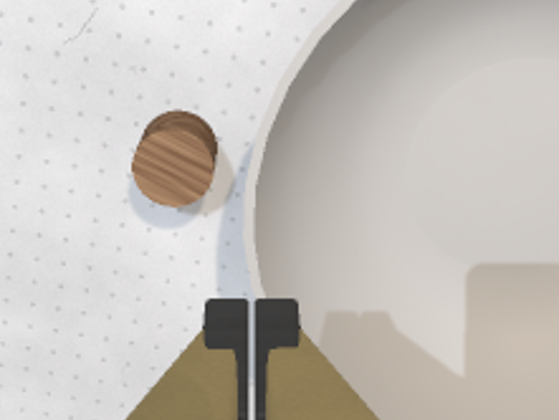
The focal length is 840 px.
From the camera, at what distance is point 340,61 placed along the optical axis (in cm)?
24.2

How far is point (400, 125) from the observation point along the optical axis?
272 millimetres

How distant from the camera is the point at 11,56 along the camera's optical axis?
265mm

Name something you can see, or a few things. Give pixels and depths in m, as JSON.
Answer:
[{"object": "cylinder", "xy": [175, 158], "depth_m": 0.257}]

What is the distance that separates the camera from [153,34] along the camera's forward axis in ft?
0.863

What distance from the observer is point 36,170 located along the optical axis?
0.920ft

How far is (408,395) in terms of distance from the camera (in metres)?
0.281

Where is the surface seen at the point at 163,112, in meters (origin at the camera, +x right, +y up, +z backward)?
(-0.038, 0.032, -0.273)

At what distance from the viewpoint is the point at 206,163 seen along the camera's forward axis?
0.258 m

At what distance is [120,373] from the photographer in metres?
0.313
